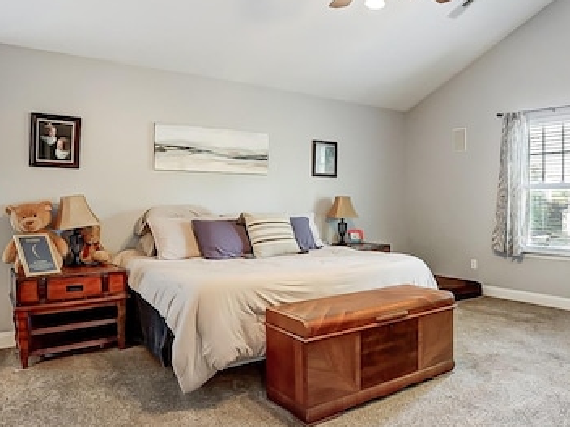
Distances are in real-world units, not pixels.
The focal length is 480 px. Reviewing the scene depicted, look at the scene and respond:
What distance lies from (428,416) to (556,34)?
420 cm

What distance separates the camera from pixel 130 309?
4.27 m

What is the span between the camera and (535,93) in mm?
4818

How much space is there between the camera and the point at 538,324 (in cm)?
410

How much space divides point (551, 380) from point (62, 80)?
4378mm

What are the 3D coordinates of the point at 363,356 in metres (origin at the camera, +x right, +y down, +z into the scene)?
(0.45, 0.79, 2.67)

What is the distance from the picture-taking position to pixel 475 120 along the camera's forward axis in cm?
546

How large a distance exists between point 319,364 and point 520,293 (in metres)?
3.48

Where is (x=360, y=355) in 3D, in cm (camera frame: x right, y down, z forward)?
(43, 78, 265)

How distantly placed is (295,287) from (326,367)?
765 mm

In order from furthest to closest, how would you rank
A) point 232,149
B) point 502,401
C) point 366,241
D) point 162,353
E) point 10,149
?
point 366,241
point 232,149
point 10,149
point 162,353
point 502,401

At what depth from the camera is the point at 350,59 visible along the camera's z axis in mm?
4925

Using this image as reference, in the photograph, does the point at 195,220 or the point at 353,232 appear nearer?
the point at 195,220

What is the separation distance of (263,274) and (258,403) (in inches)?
31.3

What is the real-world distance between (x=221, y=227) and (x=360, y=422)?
2.29m

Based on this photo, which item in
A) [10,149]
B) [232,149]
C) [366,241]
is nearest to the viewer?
[10,149]

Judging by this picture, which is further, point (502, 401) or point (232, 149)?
point (232, 149)

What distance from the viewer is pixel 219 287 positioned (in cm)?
299

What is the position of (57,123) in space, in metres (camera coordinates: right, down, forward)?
(-1.81, -0.75, 4.30)

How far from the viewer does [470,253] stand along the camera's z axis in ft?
18.3

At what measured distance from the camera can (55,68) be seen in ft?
14.1

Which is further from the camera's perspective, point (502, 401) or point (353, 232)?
point (353, 232)

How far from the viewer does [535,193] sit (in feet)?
16.2
